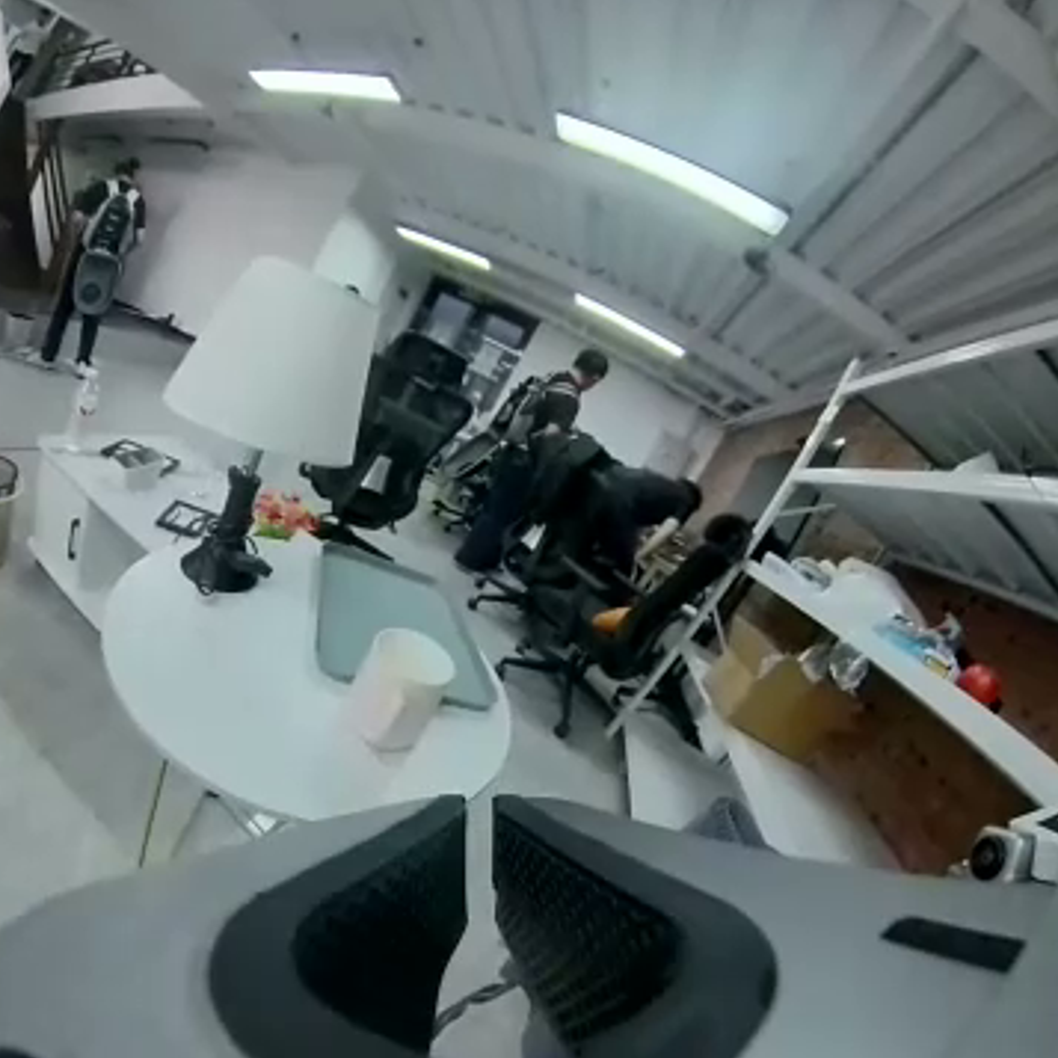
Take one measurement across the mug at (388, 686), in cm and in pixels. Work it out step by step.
Physical span ≈ 8.0 cm
Opposite edges: (357, 671), (436, 711)
Span in the image = sqrt((436 - 357)^2 + (711 - 671)^2) = 89 px
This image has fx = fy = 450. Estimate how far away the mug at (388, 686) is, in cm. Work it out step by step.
Distance from the camera = focal length * physical span / span in the image = 450 * 8.0 / 89 = 40.4 cm
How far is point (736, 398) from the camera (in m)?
4.34
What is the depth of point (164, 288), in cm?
364.7
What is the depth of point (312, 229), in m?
3.62
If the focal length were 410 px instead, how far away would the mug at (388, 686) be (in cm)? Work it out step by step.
Distance from the camera = focal length * physical span / span in the image = 410 * 8.0 / 89 = 36.9 cm
